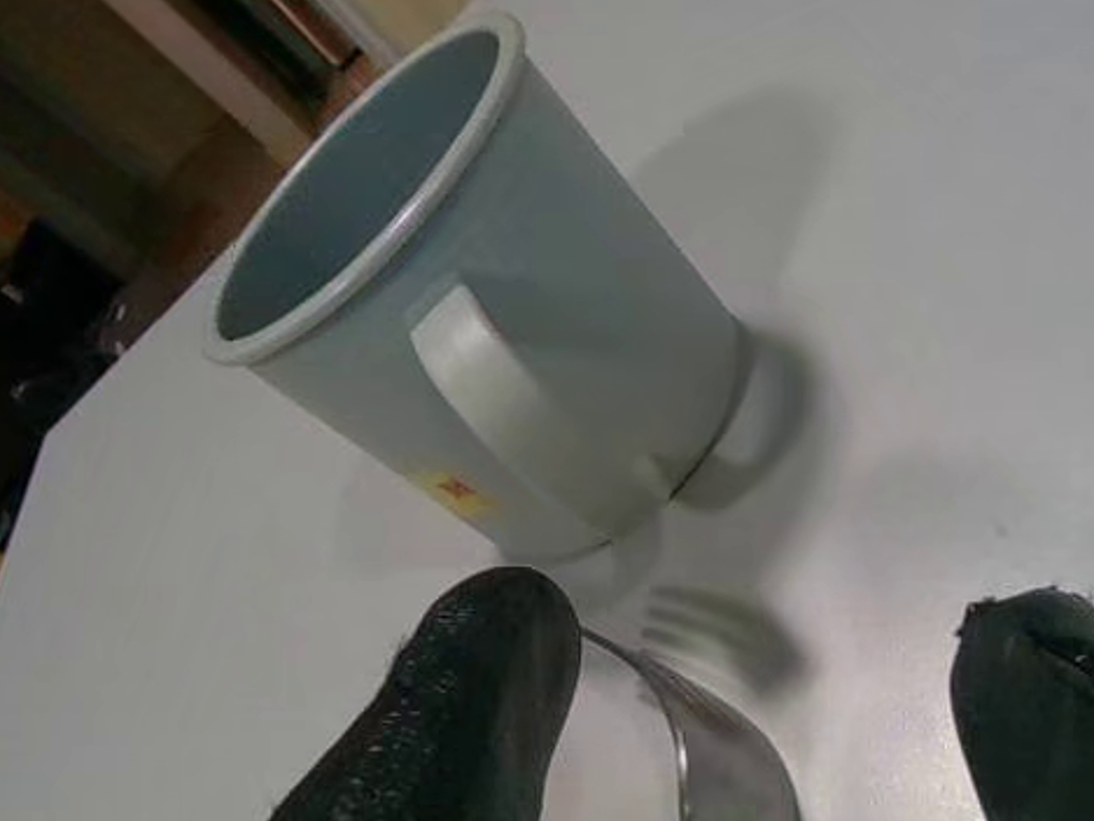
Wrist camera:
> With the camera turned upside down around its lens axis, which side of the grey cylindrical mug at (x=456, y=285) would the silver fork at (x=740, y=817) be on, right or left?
left
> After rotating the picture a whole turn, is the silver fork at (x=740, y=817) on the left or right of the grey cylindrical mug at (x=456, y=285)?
right
